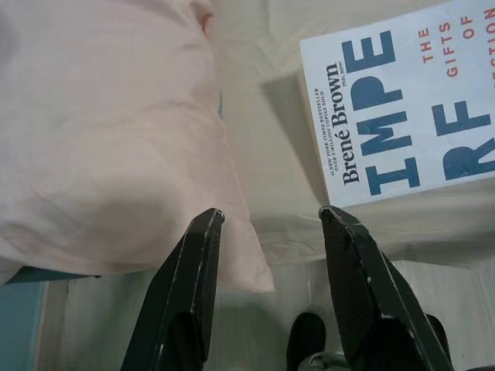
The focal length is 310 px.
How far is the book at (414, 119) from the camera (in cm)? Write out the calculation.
Real size ≈ 14.6 cm
Endpoints: (393, 17), (429, 189)
Apparent size = √((429 − 393)² + (189 − 17)²) = 176 px
Distance from the camera = focal length × real size / apparent size = 310 × 14.6 / 176 = 25.7 cm
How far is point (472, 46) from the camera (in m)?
0.246
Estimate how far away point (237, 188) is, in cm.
27.5
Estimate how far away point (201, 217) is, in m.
0.100
